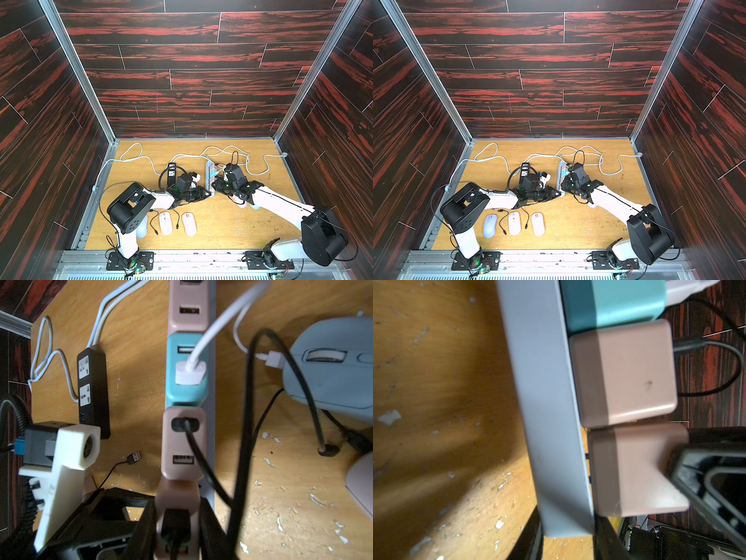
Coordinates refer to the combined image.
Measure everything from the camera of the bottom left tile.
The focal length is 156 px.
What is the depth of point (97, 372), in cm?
27.9
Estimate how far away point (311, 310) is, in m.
0.139
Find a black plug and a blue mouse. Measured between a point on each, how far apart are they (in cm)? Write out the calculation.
Black plug: pixel (175, 520), depth ~ 6.9 cm
Blue mouse: pixel (342, 362), depth ~ 10.2 cm
Gap across the image ~ 13.4 cm
Depth gap = 10.2 - 6.9 = 3.3 cm
Distance = sqrt(gap across the image**2 + depth gap**2) = sqrt(13.4**2 + 3.3**2) = 13.8 cm
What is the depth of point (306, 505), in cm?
13.9
